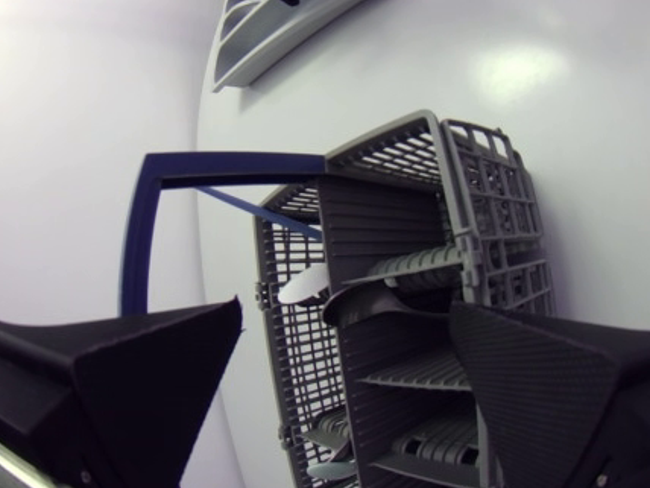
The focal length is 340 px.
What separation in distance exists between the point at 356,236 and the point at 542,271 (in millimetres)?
98

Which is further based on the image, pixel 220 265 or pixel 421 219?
pixel 220 265

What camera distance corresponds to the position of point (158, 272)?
64.8cm

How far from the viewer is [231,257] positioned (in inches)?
21.99

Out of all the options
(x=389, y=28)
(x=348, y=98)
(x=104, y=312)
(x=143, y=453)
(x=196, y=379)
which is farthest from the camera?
(x=104, y=312)

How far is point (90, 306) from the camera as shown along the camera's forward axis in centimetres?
54.6

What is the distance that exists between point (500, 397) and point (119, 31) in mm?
1055

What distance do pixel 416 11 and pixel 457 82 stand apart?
93 millimetres

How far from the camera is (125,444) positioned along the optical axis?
0.165 feet

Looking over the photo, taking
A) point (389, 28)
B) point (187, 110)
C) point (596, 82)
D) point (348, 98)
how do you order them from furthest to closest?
point (187, 110), point (348, 98), point (389, 28), point (596, 82)

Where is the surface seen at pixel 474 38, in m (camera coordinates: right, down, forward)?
(0.115, -0.158, 0.214)

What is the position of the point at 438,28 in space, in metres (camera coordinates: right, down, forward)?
(0.095, -0.182, 0.239)

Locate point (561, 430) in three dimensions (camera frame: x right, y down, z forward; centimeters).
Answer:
(4.4, 3.7, 4.8)

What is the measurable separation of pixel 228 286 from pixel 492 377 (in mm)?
542

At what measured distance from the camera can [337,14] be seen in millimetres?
328

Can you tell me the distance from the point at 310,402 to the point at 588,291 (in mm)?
193

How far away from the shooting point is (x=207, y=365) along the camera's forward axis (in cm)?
8.3

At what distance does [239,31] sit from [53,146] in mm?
480

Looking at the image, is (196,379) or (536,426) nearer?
(536,426)

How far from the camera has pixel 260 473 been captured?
0.526m

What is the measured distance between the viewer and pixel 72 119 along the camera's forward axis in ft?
1.916

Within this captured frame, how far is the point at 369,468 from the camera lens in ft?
0.498

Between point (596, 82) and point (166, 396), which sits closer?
point (166, 396)
